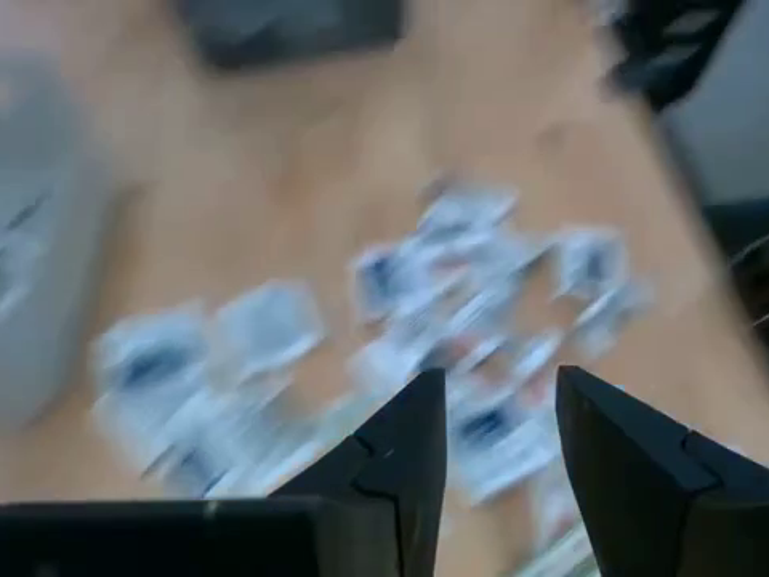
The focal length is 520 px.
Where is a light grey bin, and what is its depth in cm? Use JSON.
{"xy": [20, 175], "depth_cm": 33.5}
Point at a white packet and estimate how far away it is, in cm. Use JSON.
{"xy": [269, 321], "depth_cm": 29.9}
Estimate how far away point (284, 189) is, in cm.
35.3
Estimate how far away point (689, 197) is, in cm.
37.9
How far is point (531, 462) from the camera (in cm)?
26.7
